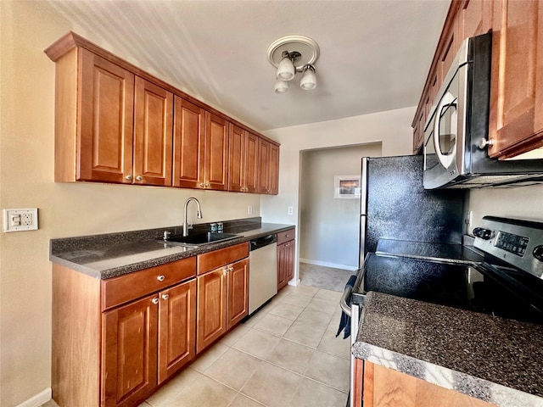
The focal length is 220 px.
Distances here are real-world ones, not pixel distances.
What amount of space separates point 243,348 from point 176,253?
106cm

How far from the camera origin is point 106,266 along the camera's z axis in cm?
118

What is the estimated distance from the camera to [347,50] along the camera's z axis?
5.41 feet

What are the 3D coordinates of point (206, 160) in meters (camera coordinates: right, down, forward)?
(-0.61, -0.40, 2.09)

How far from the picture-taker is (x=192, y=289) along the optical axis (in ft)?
5.30

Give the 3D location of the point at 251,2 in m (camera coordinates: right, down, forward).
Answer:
(-0.11, -1.15, 1.27)

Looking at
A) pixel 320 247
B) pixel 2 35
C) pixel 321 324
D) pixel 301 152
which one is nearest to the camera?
pixel 2 35

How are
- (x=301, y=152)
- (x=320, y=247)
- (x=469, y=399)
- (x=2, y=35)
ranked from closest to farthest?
1. (x=469, y=399)
2. (x=2, y=35)
3. (x=301, y=152)
4. (x=320, y=247)

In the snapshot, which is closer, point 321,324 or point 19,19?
point 19,19

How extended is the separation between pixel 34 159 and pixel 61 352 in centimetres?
116

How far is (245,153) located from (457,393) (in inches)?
98.4

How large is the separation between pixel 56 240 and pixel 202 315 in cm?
108

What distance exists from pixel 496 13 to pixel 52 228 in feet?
7.47

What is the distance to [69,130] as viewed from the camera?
1.29 meters

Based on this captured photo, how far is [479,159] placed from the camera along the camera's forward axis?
0.64 m

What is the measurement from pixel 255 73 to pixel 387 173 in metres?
1.43

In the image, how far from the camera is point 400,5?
1271mm

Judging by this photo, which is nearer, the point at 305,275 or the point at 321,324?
the point at 321,324

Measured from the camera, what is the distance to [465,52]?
0.66 metres

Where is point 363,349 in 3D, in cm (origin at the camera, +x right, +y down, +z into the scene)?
(21, 34, 52)

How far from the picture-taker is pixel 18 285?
127 cm

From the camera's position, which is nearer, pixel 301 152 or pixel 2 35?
pixel 2 35

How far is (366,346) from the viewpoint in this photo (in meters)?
0.52
